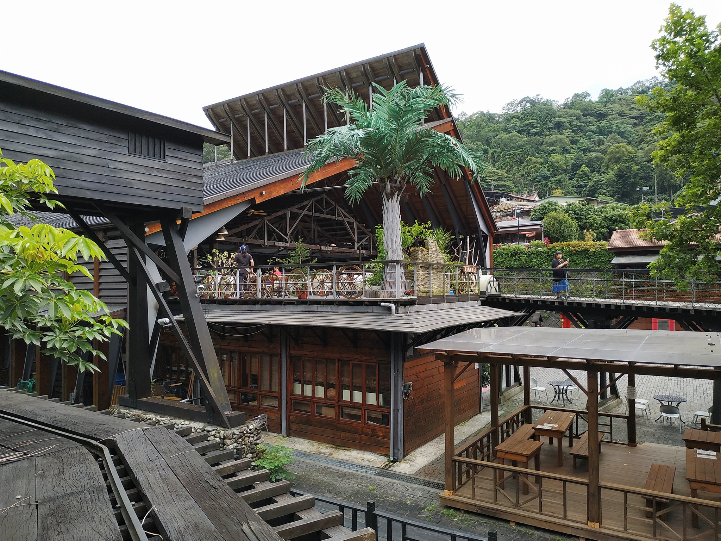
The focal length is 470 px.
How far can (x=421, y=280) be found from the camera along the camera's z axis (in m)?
12.5

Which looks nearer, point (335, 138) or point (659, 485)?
point (659, 485)

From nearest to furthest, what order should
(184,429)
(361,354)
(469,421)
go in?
(184,429) → (361,354) → (469,421)

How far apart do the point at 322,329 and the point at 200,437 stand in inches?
354

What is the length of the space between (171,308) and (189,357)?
6.31 metres

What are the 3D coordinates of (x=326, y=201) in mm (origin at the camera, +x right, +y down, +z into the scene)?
(-1516, -3119, 21188)

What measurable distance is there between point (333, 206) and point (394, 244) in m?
9.60

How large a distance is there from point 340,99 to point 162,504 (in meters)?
11.1

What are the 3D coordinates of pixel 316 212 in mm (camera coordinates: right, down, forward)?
(-1938, -2577, 20781)

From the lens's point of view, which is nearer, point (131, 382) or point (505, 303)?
point (131, 382)

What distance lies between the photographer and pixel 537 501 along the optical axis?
8445 mm

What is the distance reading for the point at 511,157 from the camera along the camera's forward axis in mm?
67375

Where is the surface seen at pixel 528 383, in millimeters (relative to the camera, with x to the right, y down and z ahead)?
(4299, 2889, 11992)

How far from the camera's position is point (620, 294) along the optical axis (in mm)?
21359

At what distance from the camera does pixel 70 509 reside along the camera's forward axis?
214 cm

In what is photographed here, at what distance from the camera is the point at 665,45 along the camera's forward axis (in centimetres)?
1051

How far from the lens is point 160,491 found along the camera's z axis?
8.05ft

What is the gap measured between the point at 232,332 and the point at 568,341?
9558 mm

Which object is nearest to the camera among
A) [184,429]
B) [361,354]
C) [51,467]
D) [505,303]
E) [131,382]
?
[51,467]

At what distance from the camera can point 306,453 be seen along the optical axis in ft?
39.2

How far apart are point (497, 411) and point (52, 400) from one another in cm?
849

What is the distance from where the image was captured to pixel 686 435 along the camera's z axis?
9234mm
